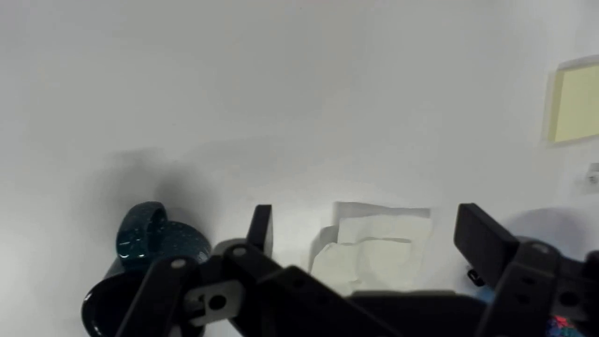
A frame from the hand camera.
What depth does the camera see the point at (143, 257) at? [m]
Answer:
0.30 m.
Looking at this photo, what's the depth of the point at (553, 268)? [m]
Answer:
0.10 m.
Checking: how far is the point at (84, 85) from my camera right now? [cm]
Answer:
31 cm.
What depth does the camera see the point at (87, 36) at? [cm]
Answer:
30 cm.
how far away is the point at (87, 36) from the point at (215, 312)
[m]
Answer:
0.29 m.
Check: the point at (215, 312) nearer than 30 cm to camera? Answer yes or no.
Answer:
Yes.
